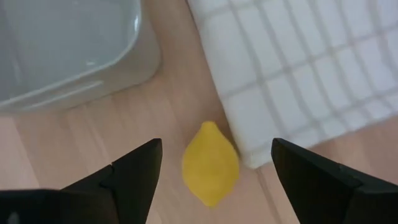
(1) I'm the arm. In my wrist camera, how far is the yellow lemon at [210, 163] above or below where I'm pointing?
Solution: Down 27 millimeters.
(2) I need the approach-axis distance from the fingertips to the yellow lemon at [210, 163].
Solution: Approximately 27 millimeters.
